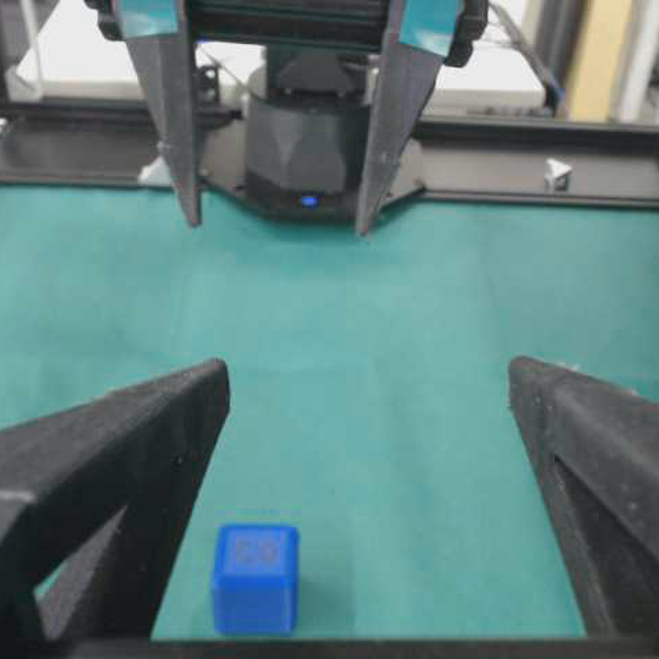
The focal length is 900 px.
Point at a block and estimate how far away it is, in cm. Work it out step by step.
Pixel: (257, 556)
Endpoints: (212, 580), (297, 580)
Size in the image = 297 - 212 = 85 px
True size ≈ 3.8 cm
Depth = focal length · true size / size in the image = 900 · 3.8 / 85 = 40.2 cm
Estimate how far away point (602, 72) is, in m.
1.78
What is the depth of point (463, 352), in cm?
62.3
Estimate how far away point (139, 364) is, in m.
0.57
